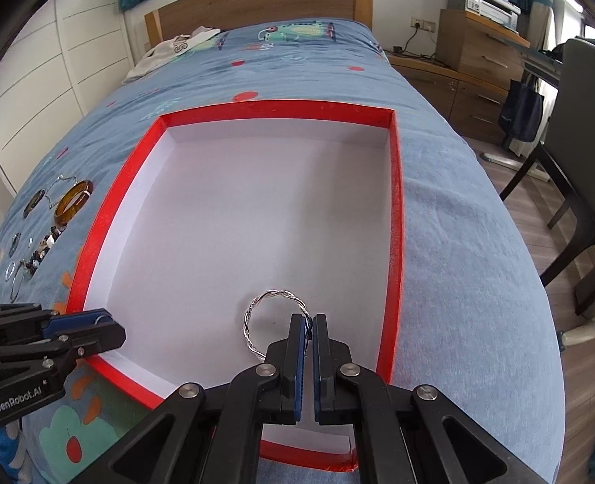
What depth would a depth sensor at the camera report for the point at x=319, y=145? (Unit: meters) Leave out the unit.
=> 0.182
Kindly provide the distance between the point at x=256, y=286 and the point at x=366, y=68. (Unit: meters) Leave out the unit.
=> 0.626
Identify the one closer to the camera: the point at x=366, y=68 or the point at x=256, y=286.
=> point at x=256, y=286
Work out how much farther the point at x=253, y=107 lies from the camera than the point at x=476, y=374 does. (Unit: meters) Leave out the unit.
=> 0.087
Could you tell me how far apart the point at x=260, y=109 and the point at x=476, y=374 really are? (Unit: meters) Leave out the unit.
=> 0.236
